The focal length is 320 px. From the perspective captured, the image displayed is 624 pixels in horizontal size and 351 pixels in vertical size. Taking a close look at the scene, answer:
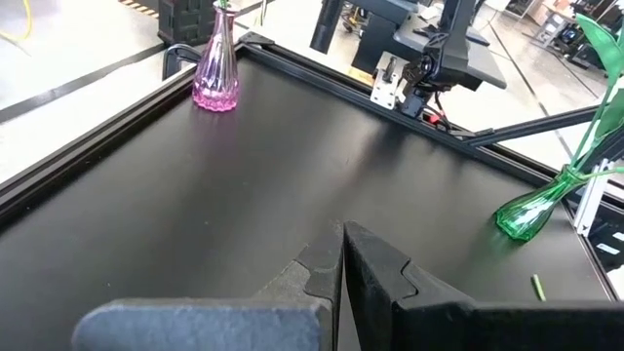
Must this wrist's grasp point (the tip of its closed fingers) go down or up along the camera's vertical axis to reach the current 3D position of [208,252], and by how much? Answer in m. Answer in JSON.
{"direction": "down", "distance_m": 0.055}

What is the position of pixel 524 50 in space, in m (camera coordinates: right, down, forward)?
(3.474, -2.134, 5.191)

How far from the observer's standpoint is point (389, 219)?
17.17 inches

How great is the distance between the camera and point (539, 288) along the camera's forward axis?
433mm

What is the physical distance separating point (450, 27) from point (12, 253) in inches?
25.68

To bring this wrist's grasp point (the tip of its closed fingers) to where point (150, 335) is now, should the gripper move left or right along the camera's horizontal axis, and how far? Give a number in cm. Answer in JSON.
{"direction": "left", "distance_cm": 2.9}

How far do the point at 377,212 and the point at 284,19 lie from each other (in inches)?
124.68

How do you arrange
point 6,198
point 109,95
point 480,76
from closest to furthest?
1. point 6,198
2. point 480,76
3. point 109,95

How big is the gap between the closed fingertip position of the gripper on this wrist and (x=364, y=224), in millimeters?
313

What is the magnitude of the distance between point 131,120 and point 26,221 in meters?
0.163

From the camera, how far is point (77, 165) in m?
0.337

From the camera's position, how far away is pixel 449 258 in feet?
1.378

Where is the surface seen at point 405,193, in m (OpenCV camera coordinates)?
(0.139, 0.023, 0.489)

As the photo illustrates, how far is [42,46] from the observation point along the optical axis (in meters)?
1.774

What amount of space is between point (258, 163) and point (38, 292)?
259mm

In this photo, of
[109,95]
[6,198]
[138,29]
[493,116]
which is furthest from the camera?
[493,116]

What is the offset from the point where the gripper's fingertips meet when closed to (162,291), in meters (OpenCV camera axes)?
(-0.146, 0.081, 0.169)

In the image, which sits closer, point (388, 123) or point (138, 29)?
point (388, 123)

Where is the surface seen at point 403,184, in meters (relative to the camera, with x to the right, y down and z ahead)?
(0.140, 0.010, 0.503)

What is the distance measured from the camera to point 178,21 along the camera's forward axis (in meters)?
2.034

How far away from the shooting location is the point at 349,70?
74.3cm

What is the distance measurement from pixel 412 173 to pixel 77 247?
462 millimetres

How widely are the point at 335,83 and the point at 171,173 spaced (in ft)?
1.298

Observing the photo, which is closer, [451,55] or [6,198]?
[6,198]

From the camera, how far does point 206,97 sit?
468 millimetres

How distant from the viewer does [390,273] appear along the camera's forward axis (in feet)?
0.223

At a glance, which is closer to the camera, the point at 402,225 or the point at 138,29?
the point at 402,225
